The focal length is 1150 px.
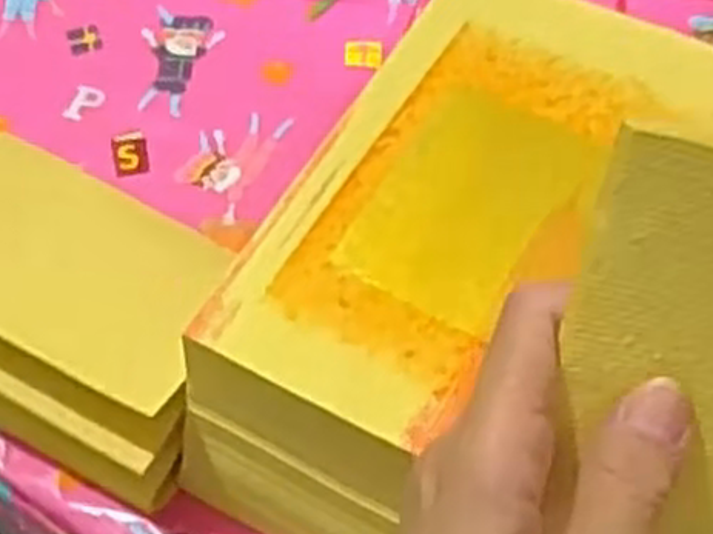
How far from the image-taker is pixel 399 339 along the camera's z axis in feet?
1.354

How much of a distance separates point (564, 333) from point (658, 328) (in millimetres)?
21

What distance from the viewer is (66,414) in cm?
46.3

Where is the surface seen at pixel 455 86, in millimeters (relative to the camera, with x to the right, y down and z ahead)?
(40, -73, 482)

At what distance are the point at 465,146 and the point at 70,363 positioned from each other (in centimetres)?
17.9

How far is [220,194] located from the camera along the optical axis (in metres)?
0.589

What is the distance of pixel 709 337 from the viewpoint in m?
0.275

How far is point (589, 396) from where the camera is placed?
283mm

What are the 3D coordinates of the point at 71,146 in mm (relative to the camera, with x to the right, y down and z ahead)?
(-151, -64, 605)

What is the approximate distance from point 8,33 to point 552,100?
32.8 cm

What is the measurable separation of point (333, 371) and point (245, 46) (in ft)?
0.957

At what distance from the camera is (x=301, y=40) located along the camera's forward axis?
647 millimetres

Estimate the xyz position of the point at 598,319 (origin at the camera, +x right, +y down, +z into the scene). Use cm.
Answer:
(5.6, 1.2, 27.5)

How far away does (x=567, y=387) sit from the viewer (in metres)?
0.283

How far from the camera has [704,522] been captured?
30.0cm

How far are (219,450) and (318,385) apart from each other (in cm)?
7.4

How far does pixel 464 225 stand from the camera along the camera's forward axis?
0.445 metres
